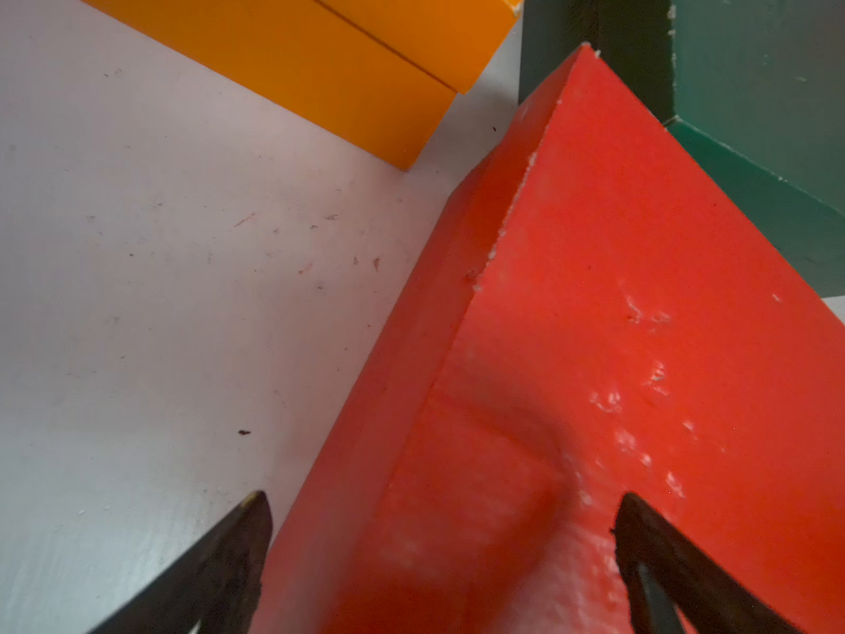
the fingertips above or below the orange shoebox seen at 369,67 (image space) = Below.
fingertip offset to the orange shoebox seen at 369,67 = 0.029 m to the left / 0.107 m up / 0.121 m forward.
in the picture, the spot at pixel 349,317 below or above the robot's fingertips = Above.
